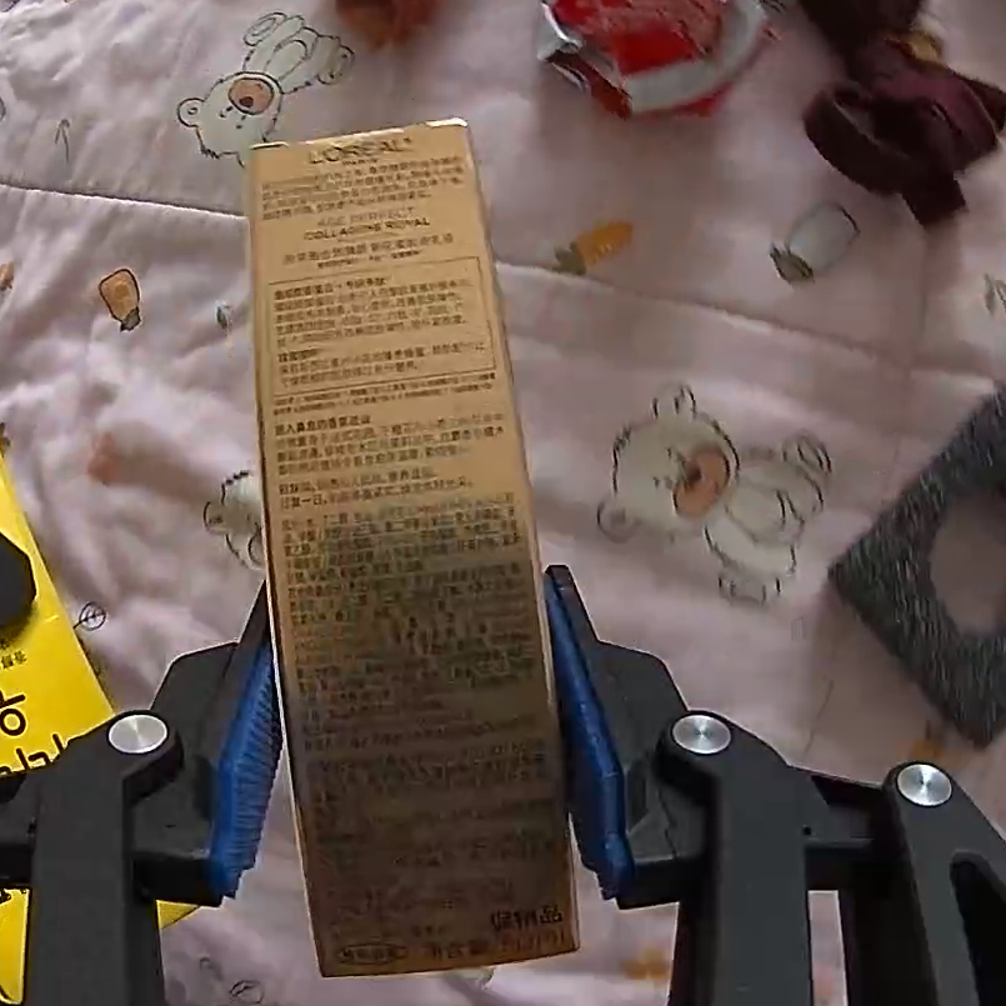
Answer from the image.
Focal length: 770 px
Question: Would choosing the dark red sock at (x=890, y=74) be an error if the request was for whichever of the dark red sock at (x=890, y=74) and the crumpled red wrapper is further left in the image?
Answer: yes

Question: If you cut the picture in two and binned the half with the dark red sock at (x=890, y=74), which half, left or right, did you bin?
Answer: right

